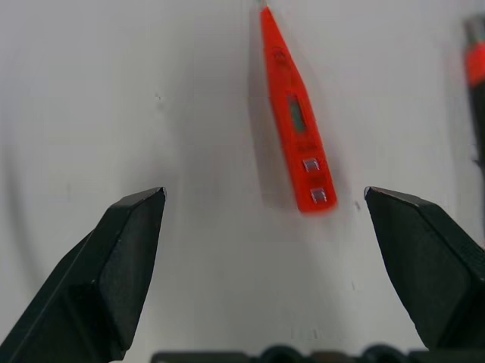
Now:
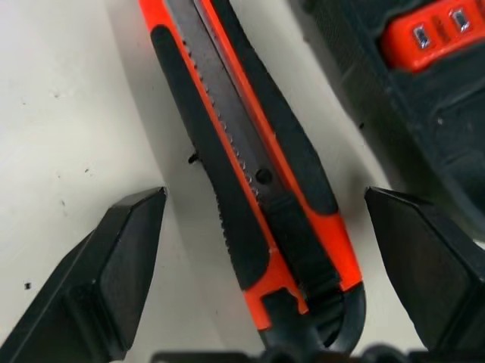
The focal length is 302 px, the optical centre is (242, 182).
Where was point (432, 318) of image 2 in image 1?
on the gripper
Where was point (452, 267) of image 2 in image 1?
on the gripper
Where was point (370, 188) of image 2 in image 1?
on the gripper
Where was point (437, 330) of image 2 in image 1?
on the gripper
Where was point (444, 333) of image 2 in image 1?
on the gripper
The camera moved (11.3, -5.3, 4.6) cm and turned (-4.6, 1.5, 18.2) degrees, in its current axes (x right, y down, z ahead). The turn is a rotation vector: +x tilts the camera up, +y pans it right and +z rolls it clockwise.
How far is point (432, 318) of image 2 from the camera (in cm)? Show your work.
Match in image 1: it moves with the camera, so can't triangulate
Estimated depth ~ 6.9 cm
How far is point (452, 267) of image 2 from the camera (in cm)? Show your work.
Match in image 1: it moves with the camera, so can't triangulate
Estimated depth ~ 6.2 cm
